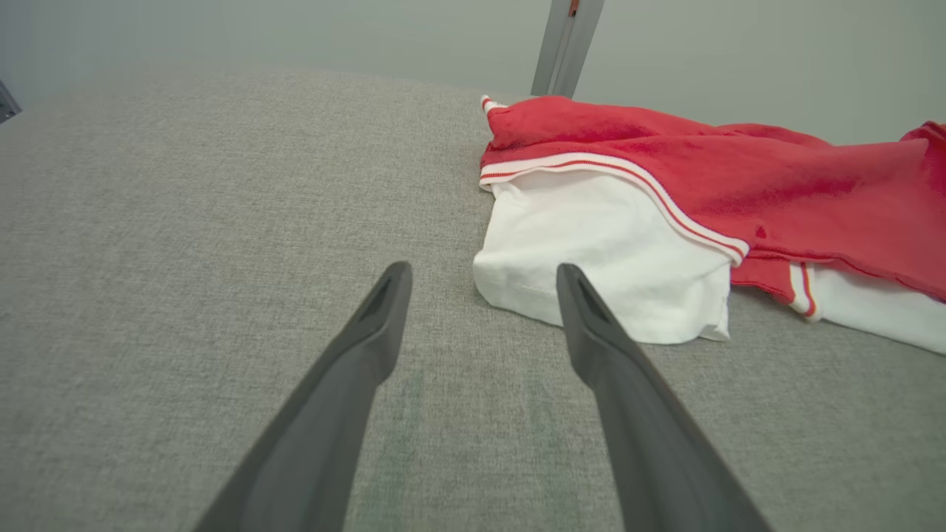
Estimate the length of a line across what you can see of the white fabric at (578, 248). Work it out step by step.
Real span ≈ 12.0 cm
Endpoints: (487, 230), (728, 278)
Span in pixels = √((728 - 487)² + (278 - 230)²) = 246 px
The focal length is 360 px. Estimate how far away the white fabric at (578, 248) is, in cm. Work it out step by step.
Distance = focal length × real span / span in pixels = 360 × 12.0 / 246 = 17.6 cm
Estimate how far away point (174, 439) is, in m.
0.116
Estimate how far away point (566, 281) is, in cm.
9.5
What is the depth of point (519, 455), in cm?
12.6
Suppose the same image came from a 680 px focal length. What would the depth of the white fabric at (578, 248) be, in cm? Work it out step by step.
Distance = focal length × real span / span in pixels = 680 × 12.0 / 246 = 33.2 cm
